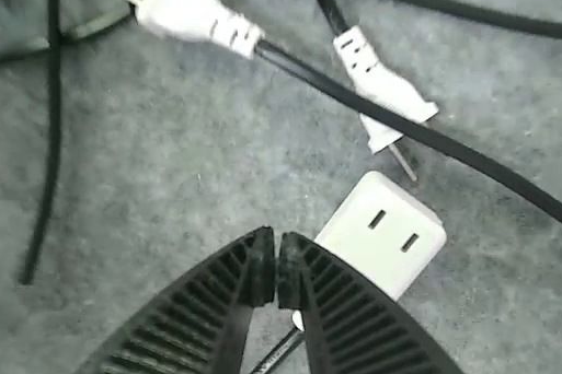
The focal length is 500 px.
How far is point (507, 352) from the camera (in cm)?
17.3
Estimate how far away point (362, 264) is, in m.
0.154
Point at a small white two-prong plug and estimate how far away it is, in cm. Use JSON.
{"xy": [386, 102], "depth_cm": 16.6}
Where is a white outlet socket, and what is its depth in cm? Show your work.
Position in the image: (380, 234)
Edges: (341, 202), (426, 265)
Span in pixels = sqrt((426 - 341)^2 + (265 - 202)^2) = 106 px
Actual span ≈ 3.2 cm
Distance from the camera = focal length * actual span / span in pixels = 500 * 3.2 / 106 = 15.1 cm
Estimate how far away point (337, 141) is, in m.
0.180
